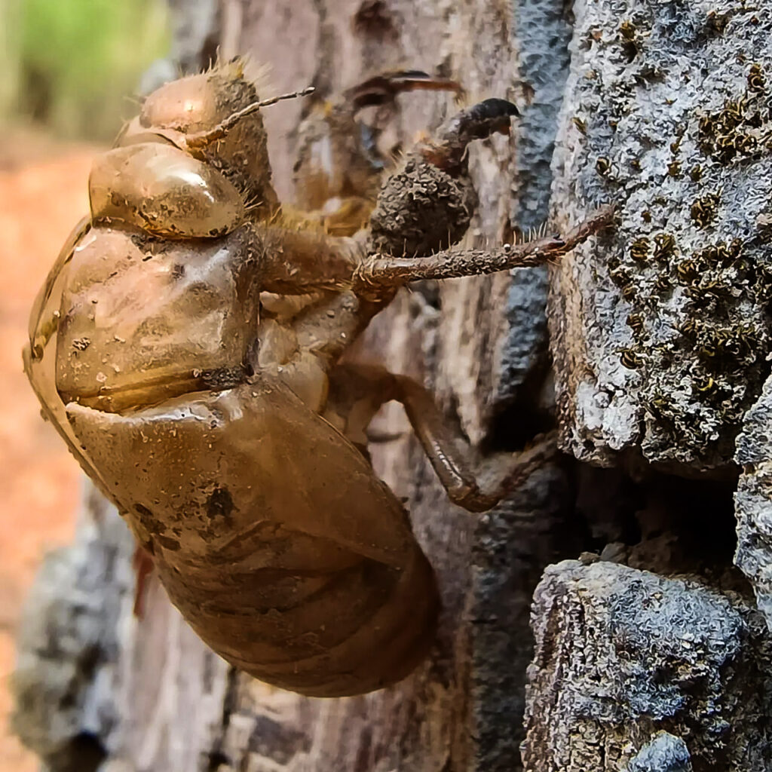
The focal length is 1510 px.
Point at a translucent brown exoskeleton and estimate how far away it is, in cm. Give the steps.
Location: (260, 381)
Endpoints: (204, 75), (320, 696)
Apparent size = sqrt((320 - 204)^2 + (696 - 75)^2) = 632 px
Actual size: about 2.2 cm
Distance from the camera = focal length * actual size / apparent size = 1510 * 2.2 / 632 = 5.3 cm
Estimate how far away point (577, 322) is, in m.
0.050
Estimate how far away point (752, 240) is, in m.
0.044
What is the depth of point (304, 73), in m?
0.069
